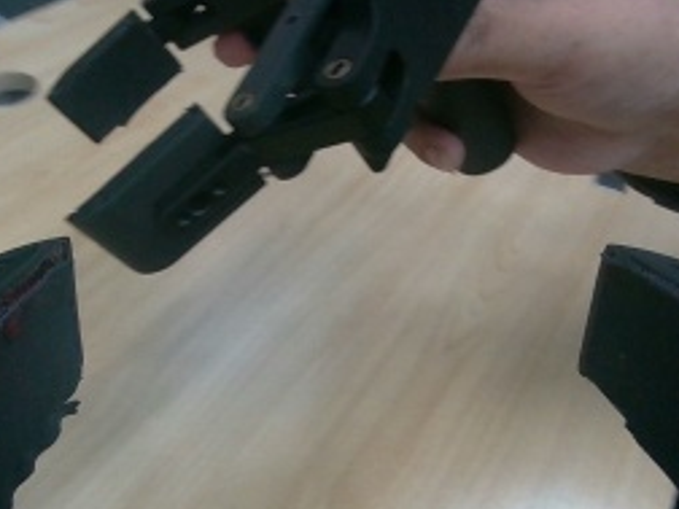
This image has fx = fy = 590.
[request] How far back from the lens is the spot at (594, 251)? I need it in millimetres. Digits only.
[reply] 413
[request] How far into the scene is the spot at (621, 141), counting from the camera? I need it in millimetres. Digits only.
[reply] 185
[request] Tell me the distance from the viewpoint to the spot at (12, 122). I need it in millimetres. Digits only.
[reply] 416
[request] Hey, which is nearer the camera, the spot at (41, 265) or the spot at (262, 111)?
[reply] spot at (41, 265)
